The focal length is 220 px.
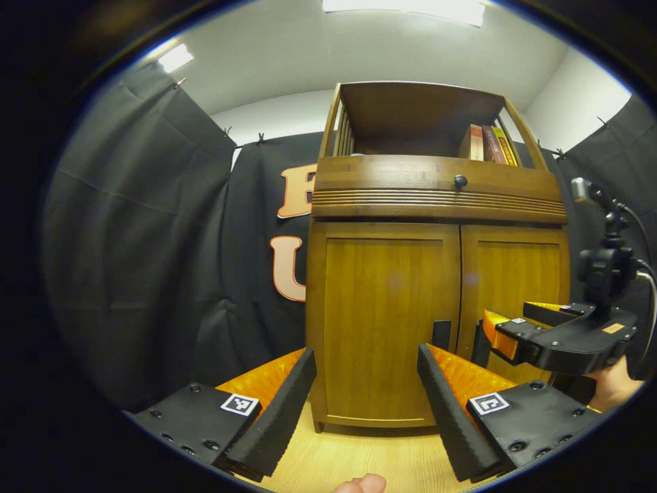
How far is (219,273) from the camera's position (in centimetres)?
93.2

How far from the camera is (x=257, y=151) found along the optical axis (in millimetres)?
1148

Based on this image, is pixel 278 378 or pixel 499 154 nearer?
pixel 278 378

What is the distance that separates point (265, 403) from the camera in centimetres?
7.4

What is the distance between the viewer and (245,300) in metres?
0.974

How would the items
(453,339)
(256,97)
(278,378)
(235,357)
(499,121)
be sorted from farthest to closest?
(256,97) → (235,357) → (499,121) → (453,339) → (278,378)

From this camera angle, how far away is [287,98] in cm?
181.6

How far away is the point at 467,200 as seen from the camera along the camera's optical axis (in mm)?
335

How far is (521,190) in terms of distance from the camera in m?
0.301

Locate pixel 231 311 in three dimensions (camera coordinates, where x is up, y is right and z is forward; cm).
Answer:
(-33.6, -46.8, 92.3)

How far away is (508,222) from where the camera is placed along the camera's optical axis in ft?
1.009

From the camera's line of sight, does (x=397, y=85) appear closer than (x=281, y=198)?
Yes

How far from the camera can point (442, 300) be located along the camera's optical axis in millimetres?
329

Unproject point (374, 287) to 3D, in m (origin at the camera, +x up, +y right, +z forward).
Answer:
(-0.081, 0.077, 0.363)

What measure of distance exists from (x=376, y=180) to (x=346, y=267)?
193 millimetres

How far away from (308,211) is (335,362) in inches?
28.38

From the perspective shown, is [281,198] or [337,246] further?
[281,198]

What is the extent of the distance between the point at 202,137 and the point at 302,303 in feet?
3.440

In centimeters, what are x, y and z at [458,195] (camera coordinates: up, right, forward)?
(11.0, 23.6, 34.1)

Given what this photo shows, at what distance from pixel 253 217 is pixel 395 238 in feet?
2.816

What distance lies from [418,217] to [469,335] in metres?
0.266

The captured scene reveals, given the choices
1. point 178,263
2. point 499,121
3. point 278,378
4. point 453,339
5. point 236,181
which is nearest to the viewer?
point 278,378

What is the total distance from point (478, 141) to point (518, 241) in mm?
408
